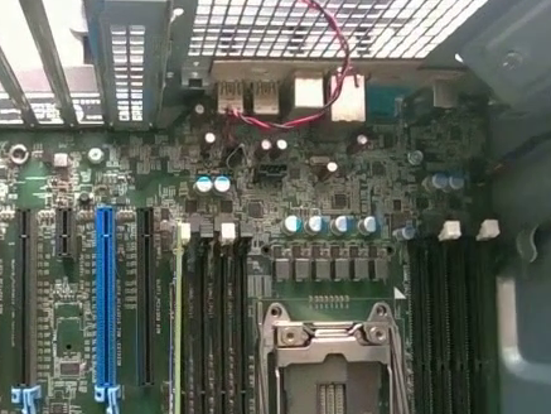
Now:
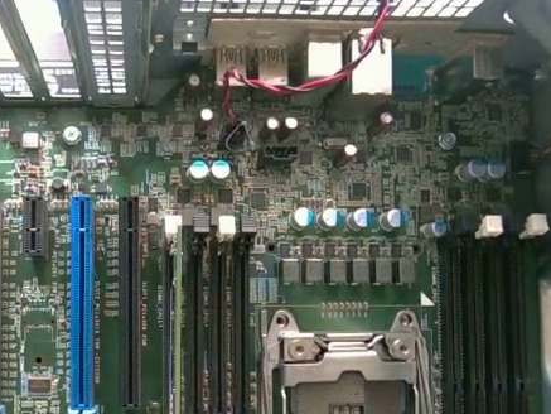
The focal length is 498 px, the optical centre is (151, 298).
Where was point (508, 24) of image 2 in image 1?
[460, 63]
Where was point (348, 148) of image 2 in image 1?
[330, 165]
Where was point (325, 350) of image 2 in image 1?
[313, 336]
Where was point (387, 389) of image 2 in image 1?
[366, 369]
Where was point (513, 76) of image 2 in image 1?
[471, 102]
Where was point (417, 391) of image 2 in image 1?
[392, 371]
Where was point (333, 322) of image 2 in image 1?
[319, 313]
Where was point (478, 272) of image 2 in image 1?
[442, 269]
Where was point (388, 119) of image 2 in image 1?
[364, 140]
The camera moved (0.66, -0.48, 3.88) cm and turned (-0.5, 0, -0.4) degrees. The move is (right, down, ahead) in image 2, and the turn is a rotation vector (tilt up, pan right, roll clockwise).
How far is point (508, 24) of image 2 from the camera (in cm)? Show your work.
Match in image 1: (460, 63)
Lens distortion: small
Corrected for the turn = (460, 63) rotated by (0.5, 0, 0.4) degrees = (463, 60)
Disparity in x = 463 - 508 = -45 px
Pixels from centre = 463 - 151 = 312 px
Depth = (focal length * move right - pixels from centre * move ahead) / disparity = (498 * 0.66 - 312 * 3.88) / (-45) = (328.68 - 1210.56) / (-45) = -881.88 / (-45) = 19.6 cm
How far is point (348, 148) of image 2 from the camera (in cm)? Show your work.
Match in image 1: (330, 165)
Lens distortion: small
Corrected for the turn = (330, 165) rotated by (0.5, 0, 0.4) degrees = (331, 162)
Disparity in x = 331 - 348 = -17 px
Pixels from centre = 331 - 151 = 180 px
Depth = (focal length * move right - pixels from centre * move ahead) / disparity = (498 * 0.66 - 180 * 3.88) / (-17) = (328.68 - 698.4) / (-17) = -369.72 / (-17) = 21.7 cm
